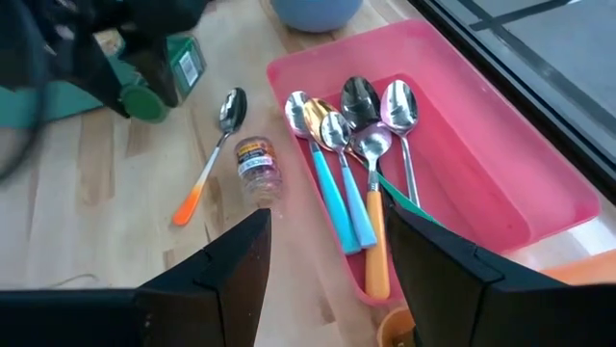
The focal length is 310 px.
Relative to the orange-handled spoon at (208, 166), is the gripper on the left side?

no

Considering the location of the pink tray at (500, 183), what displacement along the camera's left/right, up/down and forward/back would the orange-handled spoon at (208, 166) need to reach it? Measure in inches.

right 11.6 inches, down 0.7 inches, back 1.5 inches

